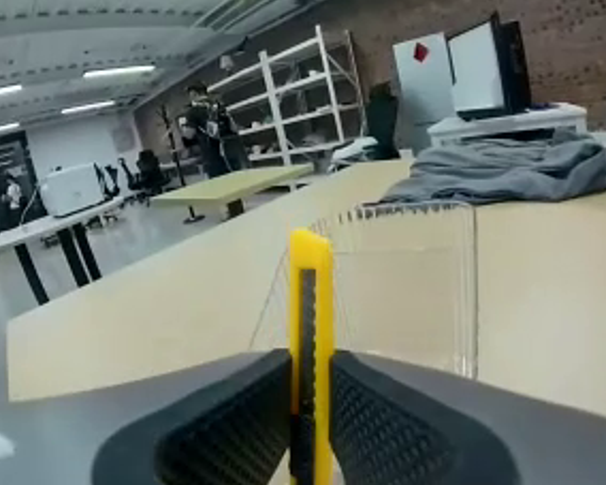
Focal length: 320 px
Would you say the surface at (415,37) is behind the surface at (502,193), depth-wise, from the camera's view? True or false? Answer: True
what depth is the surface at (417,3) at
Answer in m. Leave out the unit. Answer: 3.01
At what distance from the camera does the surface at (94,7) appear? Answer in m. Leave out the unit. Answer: 2.93
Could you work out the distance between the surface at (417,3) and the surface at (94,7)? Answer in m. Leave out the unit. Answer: 3.91
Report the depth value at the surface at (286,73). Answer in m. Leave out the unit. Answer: 4.38
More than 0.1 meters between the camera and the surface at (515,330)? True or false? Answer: True
